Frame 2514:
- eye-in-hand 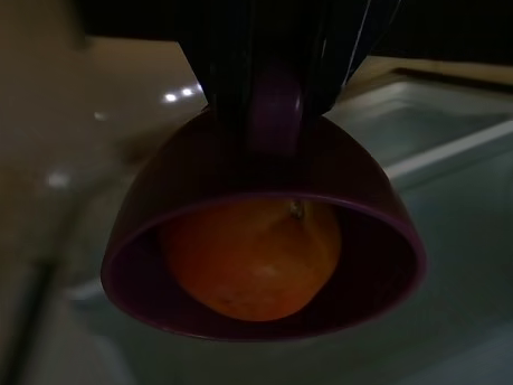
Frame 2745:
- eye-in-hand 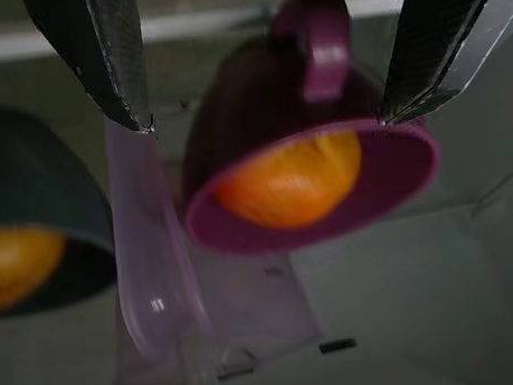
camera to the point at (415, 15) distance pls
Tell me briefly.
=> Roughly 8.8 centimeters from the viewpoint.
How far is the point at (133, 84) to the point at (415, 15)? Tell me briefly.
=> Best guess: 5.8 centimeters.
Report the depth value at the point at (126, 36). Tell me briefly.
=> It's 8.1 centimeters away.
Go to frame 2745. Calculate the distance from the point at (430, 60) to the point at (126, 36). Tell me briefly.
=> Looks like 5.6 centimeters.
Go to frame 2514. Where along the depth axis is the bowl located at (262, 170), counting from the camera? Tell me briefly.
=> The depth is 7.7 centimeters.
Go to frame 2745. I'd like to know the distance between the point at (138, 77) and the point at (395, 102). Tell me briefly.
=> Just about 5.8 centimeters.
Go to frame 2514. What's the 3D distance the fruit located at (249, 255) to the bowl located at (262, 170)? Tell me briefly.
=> I'd say 2.8 centimeters.
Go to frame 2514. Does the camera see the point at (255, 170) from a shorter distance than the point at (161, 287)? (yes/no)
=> yes
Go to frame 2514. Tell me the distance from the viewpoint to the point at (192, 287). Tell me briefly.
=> About 10.7 centimeters.
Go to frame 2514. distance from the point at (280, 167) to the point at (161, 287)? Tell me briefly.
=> About 5.6 centimeters.
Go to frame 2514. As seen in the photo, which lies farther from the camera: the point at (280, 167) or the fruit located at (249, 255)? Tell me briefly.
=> It's the fruit located at (249, 255).
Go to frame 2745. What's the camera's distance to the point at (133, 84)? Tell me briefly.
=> That's 9.1 centimeters.
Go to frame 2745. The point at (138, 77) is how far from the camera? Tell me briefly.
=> That's 9.4 centimeters.
